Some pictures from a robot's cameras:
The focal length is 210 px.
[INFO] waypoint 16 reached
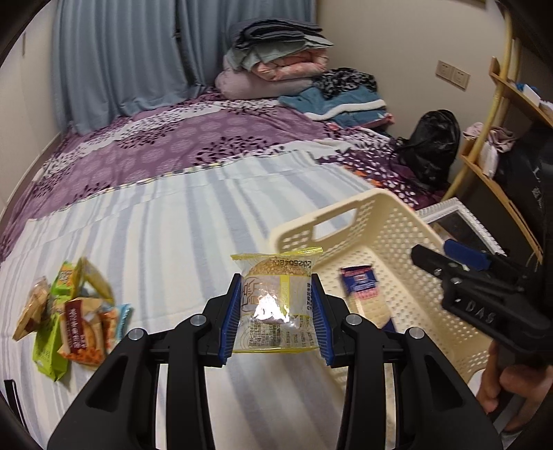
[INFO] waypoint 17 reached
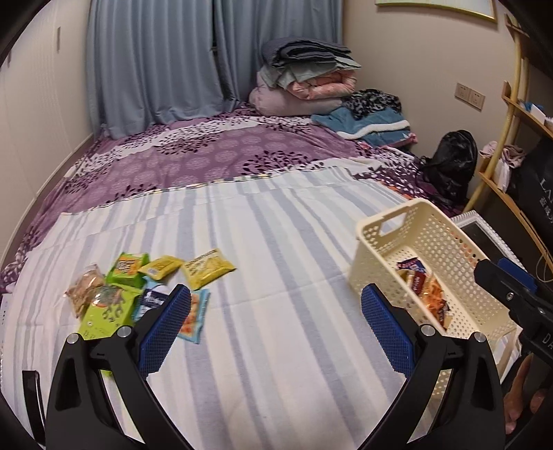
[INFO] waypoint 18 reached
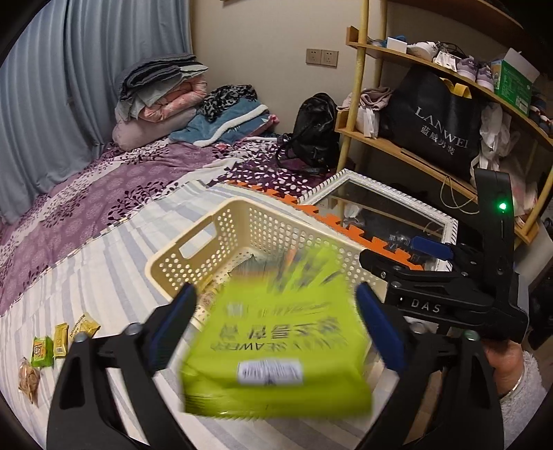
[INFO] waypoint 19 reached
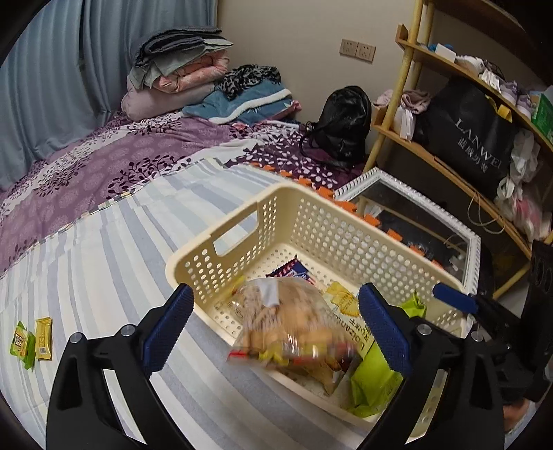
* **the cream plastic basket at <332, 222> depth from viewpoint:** 26.0 cm
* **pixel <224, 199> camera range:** 42.1 cm
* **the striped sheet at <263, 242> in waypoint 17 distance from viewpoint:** 38.0 cm
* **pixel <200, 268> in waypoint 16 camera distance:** 29.3 cm
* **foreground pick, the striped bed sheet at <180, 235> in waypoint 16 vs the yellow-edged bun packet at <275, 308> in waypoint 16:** the yellow-edged bun packet
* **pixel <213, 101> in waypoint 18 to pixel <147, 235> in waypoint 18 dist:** 95.1 cm
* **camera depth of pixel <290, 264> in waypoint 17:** 34.0 cm
